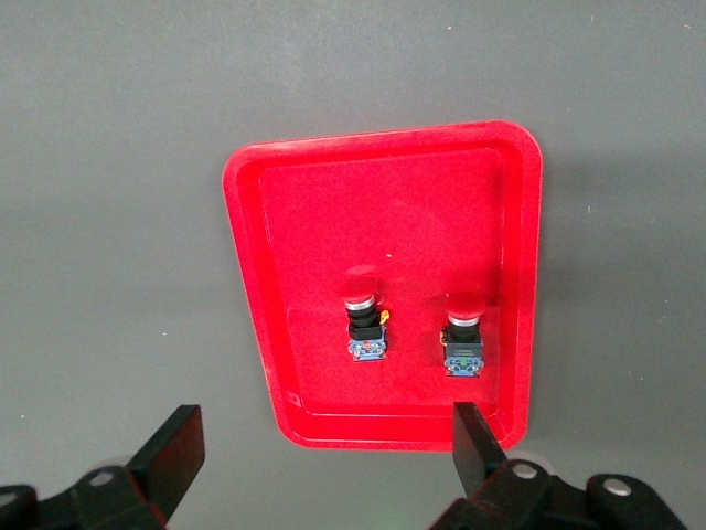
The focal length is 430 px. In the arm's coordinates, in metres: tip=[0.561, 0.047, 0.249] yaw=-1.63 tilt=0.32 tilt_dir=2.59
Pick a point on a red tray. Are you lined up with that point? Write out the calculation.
Red tray: pixel (375, 210)
Going straight down, the gripper lands at: (387, 237)
Error right in the picture ~ -0.011 m
Error up in the picture ~ 0.026 m
Picture right, in the arm's axes = (cos(yaw), sin(yaw)) = (cos(-1.63), sin(-1.63)) = (-0.059, -0.998)
Picture up, in the arm's axes = (-sin(yaw), cos(yaw)) = (0.998, -0.059)
Move = error right * picture right + error up * picture up = -0.011 * (-0.059, -0.998) + 0.026 * (0.998, -0.059) = (0.027, 0.009) m
New position = tip + move = (0.561, 0.047) + (0.027, 0.009) = (0.588, 0.056) m
Length of the move = sqrt(0.027**2 + 0.009**2) = 0.028 m
Lined up (within 0.02 m)? 0.028 >= 0.02, so no
